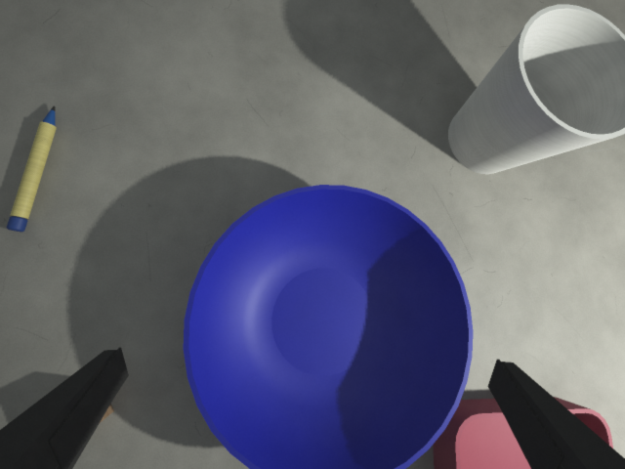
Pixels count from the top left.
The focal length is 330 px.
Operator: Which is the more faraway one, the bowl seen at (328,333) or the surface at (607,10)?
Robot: surface at (607,10)
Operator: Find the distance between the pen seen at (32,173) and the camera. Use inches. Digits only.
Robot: 8.7
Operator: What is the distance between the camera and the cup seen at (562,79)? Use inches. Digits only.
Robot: 9.7
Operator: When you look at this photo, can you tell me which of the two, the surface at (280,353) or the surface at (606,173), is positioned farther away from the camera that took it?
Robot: surface at (606,173)
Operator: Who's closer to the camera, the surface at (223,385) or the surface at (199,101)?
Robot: surface at (223,385)
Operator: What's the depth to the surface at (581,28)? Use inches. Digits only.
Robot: 8.6
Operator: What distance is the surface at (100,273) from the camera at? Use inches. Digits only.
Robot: 8.8
